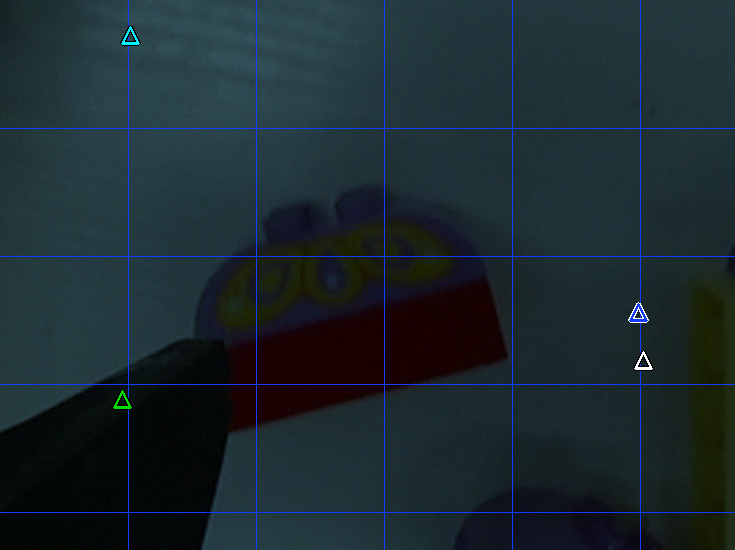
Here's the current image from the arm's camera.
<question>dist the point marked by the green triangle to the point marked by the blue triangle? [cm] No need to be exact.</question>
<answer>In the real scene, the point marked by the green triangle and the point marked by the blue triangle are separated by 17 centimeters, point to point.</answer>
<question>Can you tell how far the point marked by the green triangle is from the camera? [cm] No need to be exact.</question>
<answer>From the viewpoint of this photo, the point marked by the green triangle is 13 centimeters away.</answer>
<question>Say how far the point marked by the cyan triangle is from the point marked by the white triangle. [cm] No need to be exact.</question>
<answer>The actual distance between the point marked by the cyan triangle and the point marked by the white triangle is close to 14 centimeters.</answer>
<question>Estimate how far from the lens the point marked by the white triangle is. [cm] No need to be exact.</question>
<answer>The z-distance from the camera to the point marked by the white triangle is 27 centimeters.</answer>
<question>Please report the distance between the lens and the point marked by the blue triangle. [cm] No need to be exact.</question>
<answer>Measured from the camera, the point marked by the blue triangle is 27 centimeters away.</answer>
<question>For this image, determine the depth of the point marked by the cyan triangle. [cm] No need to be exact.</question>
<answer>The range from the camera to the point marked by the cyan triangle is 26 centimeters.</answer>
